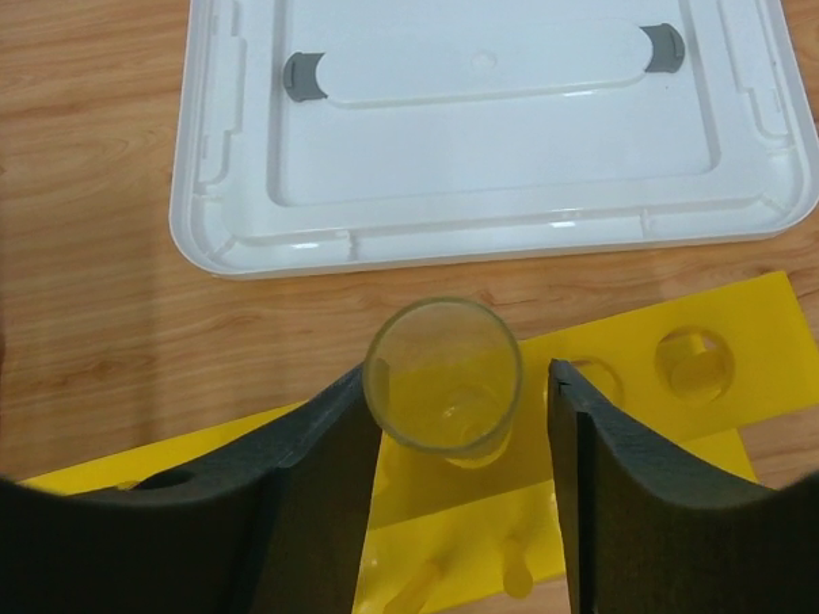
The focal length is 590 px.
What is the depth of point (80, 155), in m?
0.291
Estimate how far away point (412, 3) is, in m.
0.307
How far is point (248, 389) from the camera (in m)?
0.254
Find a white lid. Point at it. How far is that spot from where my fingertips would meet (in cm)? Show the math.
Where the fingertips would meet: at (465, 376), depth ≈ 14.9 cm
White lid: at (495, 140), depth ≈ 28.2 cm
Ahead = object depth − fingertip depth = 28.2 − 14.9 = 13.3 cm
Right of the fingertips ≈ 0.9 cm
Down from the fingertips ≈ -9.7 cm
Distance = √(ahead² + right² + down²) = √(13.3² + 0.9² + (-9.7)²) = 16.5 cm
